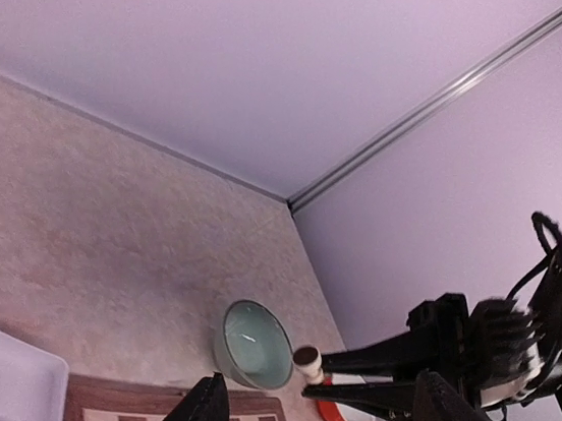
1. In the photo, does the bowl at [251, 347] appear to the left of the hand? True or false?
true
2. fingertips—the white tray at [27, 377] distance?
29.1 cm
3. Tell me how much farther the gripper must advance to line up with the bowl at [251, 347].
26.6 cm
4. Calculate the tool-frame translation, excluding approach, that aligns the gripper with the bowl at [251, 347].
left: 8.4 cm / down: 26.8 cm
